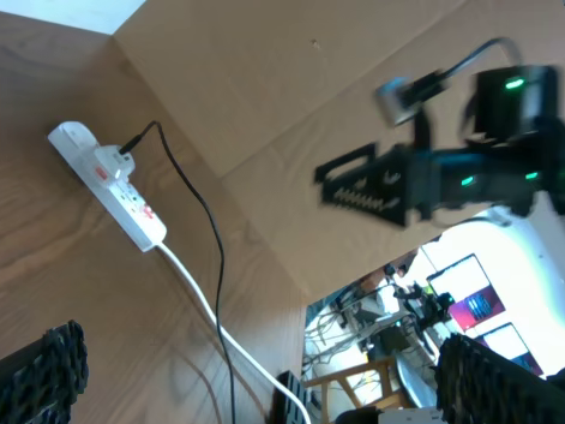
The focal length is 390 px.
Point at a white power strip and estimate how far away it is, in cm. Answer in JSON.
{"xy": [101, 167], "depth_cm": 51.1}
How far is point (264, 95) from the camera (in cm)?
89.2
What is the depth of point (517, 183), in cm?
37.0
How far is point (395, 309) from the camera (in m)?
2.916
